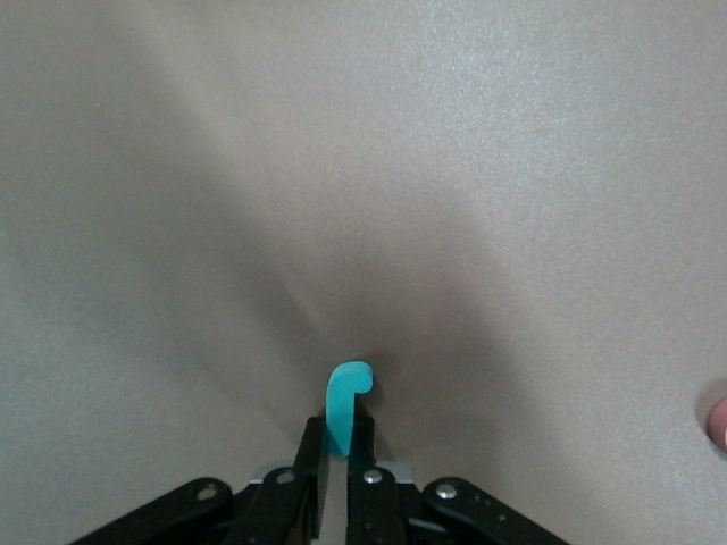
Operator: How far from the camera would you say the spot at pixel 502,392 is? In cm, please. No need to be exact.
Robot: Looks like 15 centimetres.
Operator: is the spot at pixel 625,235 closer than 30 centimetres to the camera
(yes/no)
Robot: Yes
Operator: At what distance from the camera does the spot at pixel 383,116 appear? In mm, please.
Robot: Looks like 137 millimetres.
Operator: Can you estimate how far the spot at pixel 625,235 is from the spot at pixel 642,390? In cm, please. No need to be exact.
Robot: It's about 5 centimetres.
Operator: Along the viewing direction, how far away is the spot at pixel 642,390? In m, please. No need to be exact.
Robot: The camera is 0.14 metres from the spot at pixel 642,390.
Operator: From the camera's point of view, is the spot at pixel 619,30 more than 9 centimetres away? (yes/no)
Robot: Yes
